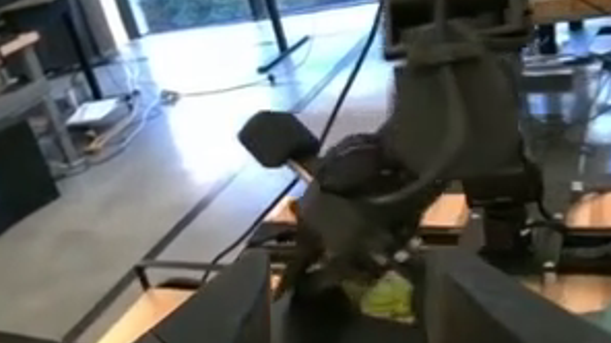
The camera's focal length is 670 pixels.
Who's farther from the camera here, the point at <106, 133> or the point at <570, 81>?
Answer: the point at <106, 133>
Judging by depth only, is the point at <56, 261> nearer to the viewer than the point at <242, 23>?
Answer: yes
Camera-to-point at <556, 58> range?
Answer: 3.18 m
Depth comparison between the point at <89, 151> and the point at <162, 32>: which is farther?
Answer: the point at <162, 32>
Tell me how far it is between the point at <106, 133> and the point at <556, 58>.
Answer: 2.86 m
